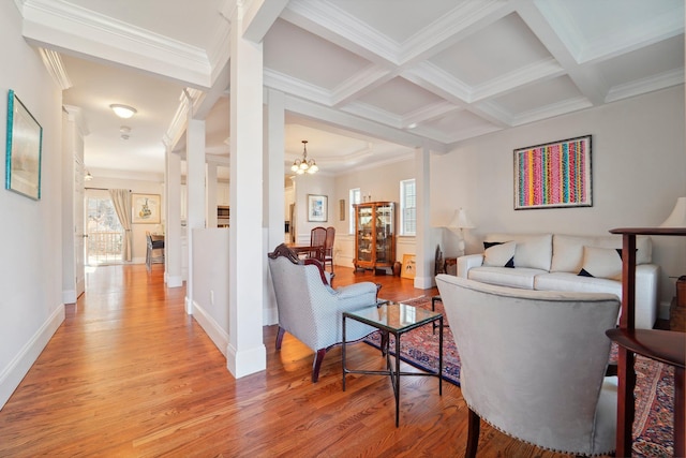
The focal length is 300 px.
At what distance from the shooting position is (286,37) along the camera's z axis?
2.59 meters

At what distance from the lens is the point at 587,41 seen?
2.69 meters

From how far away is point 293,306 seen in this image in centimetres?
225

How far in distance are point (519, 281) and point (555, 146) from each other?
2.02m

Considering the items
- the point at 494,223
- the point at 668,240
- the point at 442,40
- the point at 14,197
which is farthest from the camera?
the point at 494,223

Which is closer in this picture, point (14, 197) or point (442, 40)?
point (14, 197)

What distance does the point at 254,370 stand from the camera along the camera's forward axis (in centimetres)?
218

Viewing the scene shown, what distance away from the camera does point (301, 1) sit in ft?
6.98

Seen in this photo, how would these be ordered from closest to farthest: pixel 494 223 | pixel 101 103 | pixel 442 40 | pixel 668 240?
pixel 442 40
pixel 668 240
pixel 101 103
pixel 494 223

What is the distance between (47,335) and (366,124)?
4.15 meters

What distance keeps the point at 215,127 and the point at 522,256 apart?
492cm

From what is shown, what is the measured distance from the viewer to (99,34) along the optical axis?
2389mm

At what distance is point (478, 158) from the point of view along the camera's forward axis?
199 inches

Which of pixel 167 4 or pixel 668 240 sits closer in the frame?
pixel 167 4

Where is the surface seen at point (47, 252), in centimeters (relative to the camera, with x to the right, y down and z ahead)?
(-272, 22, 276)

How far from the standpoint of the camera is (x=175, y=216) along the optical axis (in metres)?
5.38

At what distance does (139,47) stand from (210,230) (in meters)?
1.64

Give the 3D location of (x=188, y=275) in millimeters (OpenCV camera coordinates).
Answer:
(-1918, 571, 3715)

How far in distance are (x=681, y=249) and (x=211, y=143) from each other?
6823 millimetres

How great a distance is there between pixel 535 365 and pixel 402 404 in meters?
1.02

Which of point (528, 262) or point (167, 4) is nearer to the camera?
point (167, 4)

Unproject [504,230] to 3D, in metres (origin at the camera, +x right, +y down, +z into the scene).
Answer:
(2.54, 0.02, 4.72)

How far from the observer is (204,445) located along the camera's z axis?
146 cm
